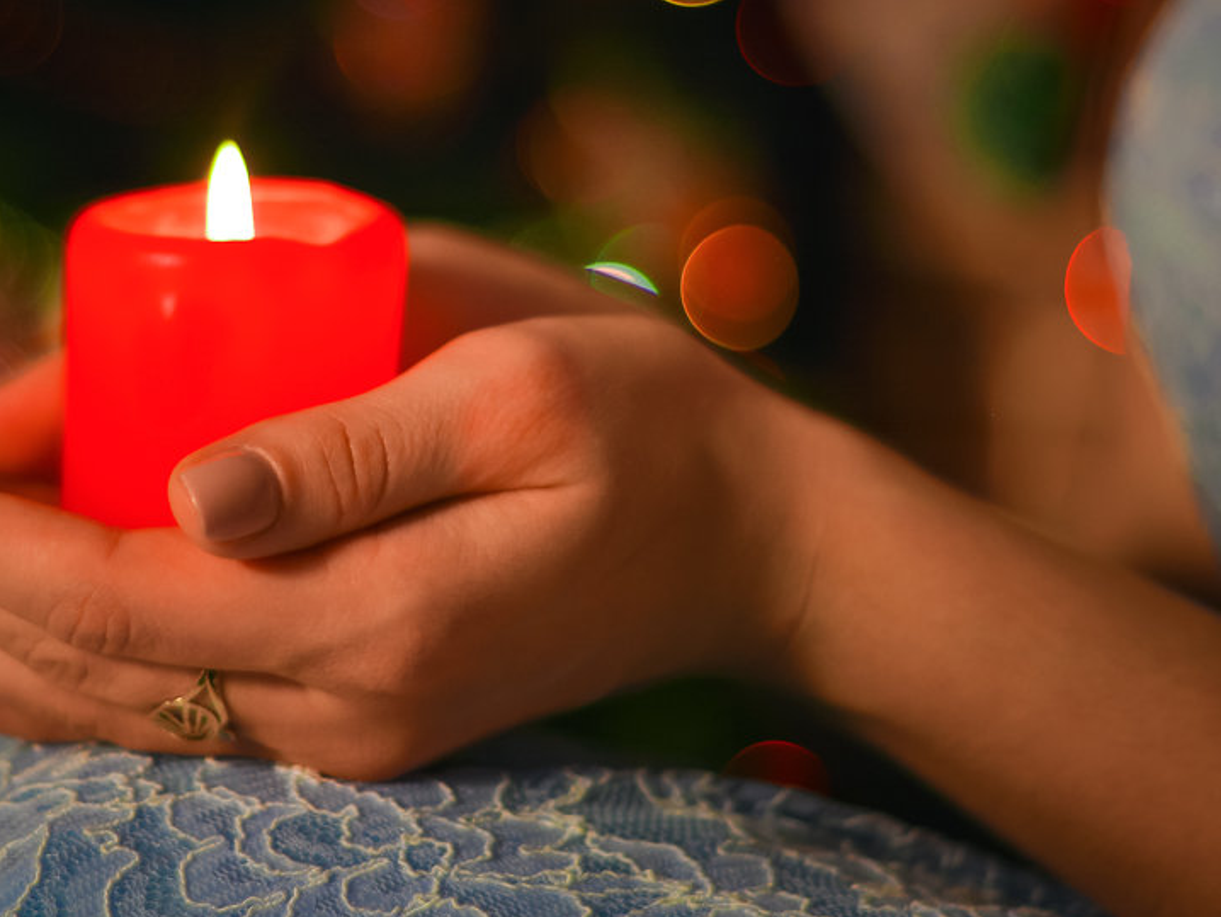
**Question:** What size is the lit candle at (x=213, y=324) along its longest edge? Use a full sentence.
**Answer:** The actual length of the lit candle at (x=213, y=324) is close to 0.063 meters.

